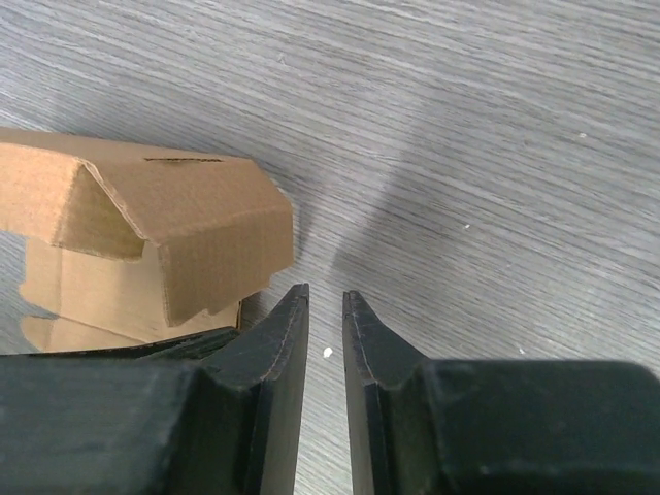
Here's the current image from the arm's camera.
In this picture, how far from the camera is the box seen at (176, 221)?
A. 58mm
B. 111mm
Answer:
B.
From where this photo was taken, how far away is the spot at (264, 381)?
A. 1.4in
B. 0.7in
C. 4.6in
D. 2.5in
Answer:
D.
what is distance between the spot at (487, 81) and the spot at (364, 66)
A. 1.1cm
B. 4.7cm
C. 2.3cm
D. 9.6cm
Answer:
B.
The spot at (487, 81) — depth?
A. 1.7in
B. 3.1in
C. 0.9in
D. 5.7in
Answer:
D.
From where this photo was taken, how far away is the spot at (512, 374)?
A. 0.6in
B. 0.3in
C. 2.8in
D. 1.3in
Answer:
D.
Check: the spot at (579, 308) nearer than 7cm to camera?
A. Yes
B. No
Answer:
B.
